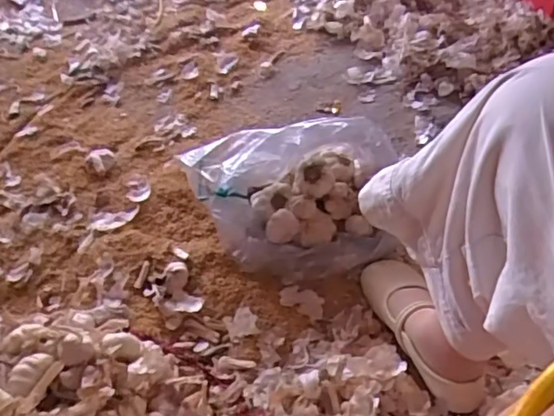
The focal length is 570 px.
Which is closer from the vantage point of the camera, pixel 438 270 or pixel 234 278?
pixel 438 270

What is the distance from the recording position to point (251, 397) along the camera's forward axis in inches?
29.36

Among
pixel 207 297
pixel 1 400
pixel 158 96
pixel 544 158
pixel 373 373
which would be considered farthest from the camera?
pixel 158 96

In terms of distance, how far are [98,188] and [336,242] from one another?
0.45 m

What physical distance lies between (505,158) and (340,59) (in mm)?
886

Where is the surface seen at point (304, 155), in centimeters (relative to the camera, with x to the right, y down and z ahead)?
(4.5, -8.6, 92.1)

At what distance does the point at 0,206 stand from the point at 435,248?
2.644 ft

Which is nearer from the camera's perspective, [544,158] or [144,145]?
[544,158]

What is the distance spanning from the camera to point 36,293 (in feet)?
3.01

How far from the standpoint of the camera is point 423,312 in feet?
2.46

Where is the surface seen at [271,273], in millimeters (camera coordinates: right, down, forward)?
(-8, 101, 878)

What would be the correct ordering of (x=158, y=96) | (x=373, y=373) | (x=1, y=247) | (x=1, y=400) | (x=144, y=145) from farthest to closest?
(x=158, y=96) > (x=144, y=145) > (x=1, y=247) > (x=373, y=373) > (x=1, y=400)

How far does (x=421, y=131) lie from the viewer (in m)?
1.08

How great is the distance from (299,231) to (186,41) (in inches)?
26.24

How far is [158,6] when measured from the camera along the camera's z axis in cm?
143.8

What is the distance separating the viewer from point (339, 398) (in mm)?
743

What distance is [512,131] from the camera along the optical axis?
394 mm

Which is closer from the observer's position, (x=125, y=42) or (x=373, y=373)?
(x=373, y=373)

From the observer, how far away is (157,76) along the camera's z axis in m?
1.26

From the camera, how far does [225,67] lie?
4.115ft

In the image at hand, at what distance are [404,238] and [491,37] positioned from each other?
0.67m

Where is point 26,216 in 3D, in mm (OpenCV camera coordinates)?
(-443, 16, 1020)

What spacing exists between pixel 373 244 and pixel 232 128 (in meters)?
0.41
